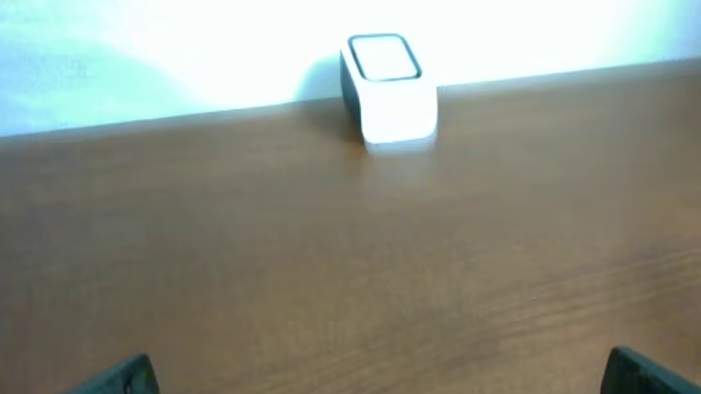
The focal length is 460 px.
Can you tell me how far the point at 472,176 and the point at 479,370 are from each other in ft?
0.780

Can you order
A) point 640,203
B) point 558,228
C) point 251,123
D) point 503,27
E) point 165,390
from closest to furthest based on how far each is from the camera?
point 165,390 → point 558,228 → point 640,203 → point 251,123 → point 503,27

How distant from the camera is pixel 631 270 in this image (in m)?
0.364

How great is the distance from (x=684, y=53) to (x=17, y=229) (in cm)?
99.9

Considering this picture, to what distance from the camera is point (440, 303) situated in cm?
33.5

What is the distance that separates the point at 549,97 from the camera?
66.0 centimetres

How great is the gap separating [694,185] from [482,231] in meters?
0.276

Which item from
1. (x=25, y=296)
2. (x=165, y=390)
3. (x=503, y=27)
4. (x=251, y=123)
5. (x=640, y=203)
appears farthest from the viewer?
(x=503, y=27)

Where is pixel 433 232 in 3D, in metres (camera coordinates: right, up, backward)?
(0.075, -0.032, -0.402)

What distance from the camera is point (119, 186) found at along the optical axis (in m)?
0.453

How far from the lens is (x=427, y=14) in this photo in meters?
0.606

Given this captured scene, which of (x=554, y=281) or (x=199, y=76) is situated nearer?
(x=554, y=281)

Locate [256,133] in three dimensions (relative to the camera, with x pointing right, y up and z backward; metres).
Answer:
(-0.108, 0.074, -0.545)

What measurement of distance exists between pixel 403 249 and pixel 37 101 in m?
0.447

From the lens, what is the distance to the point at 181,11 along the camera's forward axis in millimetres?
529

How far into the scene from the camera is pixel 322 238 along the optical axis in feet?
1.292

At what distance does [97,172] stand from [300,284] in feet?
0.863

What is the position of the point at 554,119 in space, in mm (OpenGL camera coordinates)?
(277, 105, -599)

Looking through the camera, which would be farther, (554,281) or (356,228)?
(356,228)

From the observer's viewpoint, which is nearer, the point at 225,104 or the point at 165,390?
the point at 165,390

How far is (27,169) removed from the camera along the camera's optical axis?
477 mm

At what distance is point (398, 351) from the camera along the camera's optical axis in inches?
11.82
